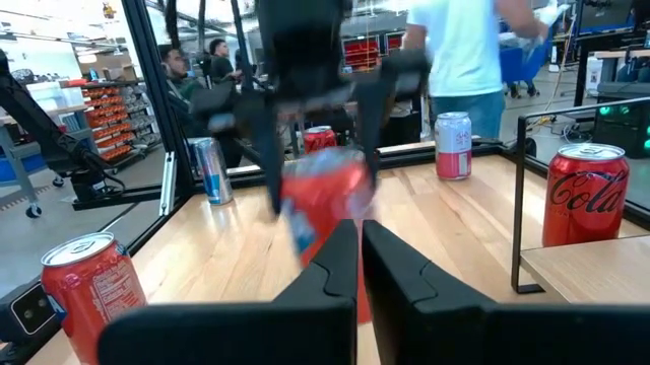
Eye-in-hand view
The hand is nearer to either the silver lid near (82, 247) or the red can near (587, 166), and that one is the silver lid.
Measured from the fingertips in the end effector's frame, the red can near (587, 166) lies 24.4 cm right, 4.1 cm down and 20.3 cm forward.
